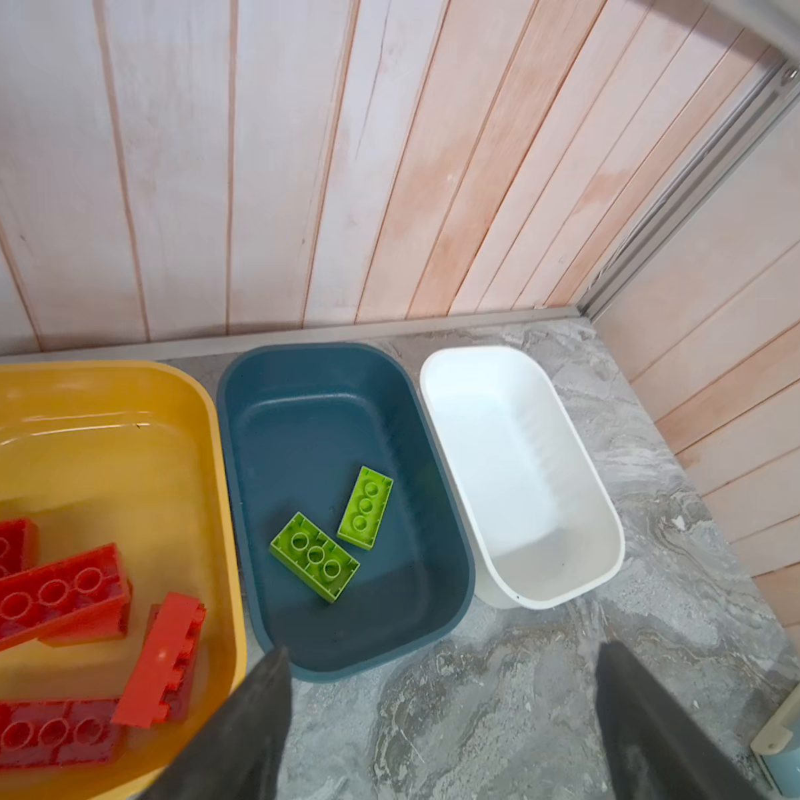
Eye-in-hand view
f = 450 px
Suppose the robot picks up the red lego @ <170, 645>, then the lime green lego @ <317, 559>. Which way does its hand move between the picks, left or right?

right

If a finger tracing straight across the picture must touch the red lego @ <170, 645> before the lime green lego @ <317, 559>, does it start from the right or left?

left

